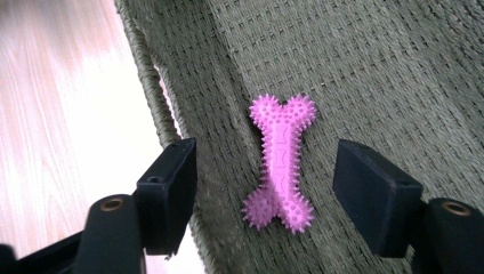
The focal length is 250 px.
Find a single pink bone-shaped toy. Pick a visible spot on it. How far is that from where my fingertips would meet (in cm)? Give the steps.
Where the fingertips would meet: at (261, 156), depth: about 11.2 cm
Single pink bone-shaped toy: at (280, 166), depth: about 20.4 cm
Forward = object depth - fingertip depth = 20.4 - 11.2 = 9.2 cm
Right of the fingertips: about 2.3 cm
Down from the fingertips: about 1.5 cm
Total distance = sqrt(forward^2 + right^2 + down^2) = sqrt(9.2^2 + 2.3^2 + 1.5^2) = 9.6 cm
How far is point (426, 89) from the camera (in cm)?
22.8
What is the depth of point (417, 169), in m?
0.22
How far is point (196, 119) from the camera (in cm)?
25.0
